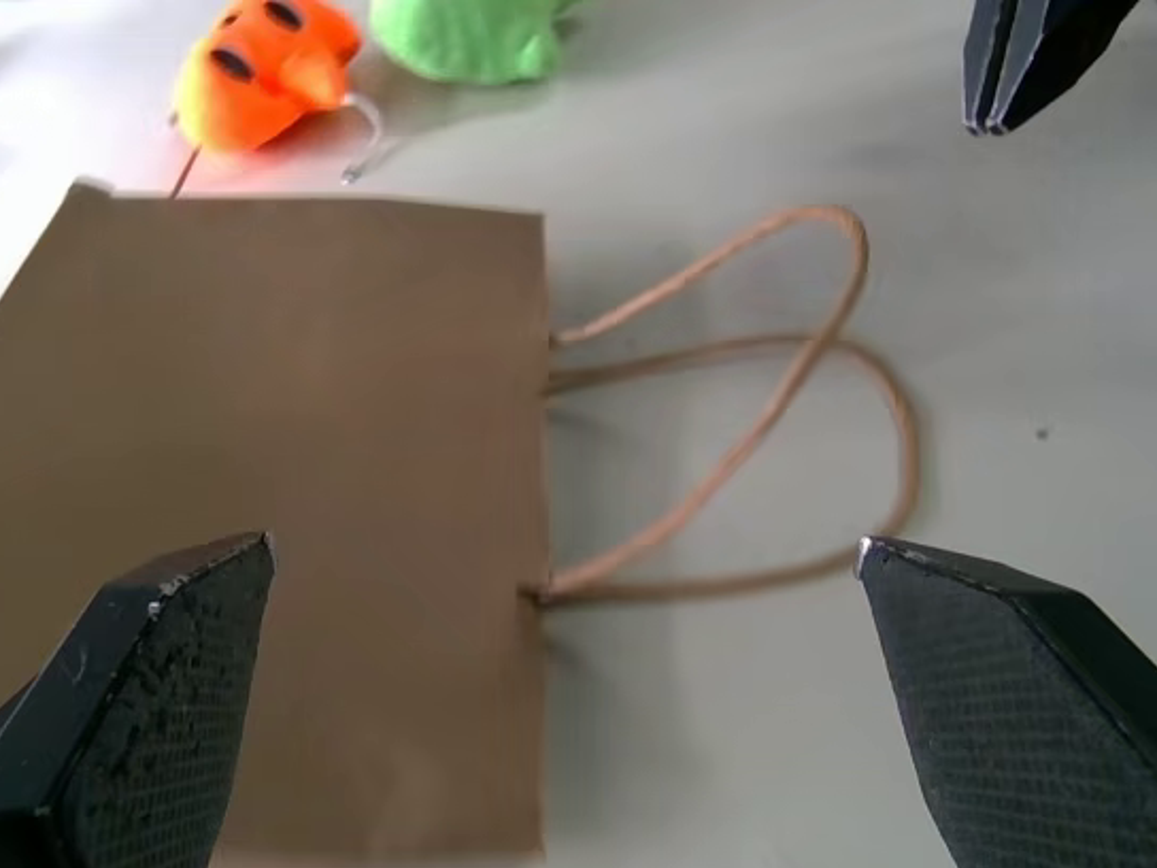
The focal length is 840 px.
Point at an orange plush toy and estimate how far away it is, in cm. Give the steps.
Pixel: (271, 64)
Edge pixels: (181, 75), (347, 75)
Size in pixels = 347 - 181 = 166 px
Real size ≈ 6.9 cm
Depth = focal length * real size / size in pixels = 840 * 6.9 / 166 = 34.9 cm
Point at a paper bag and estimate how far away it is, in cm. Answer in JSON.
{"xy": [313, 371], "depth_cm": 21.7}
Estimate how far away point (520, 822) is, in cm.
16.5
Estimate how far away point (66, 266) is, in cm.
22.9
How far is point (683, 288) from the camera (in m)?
0.251
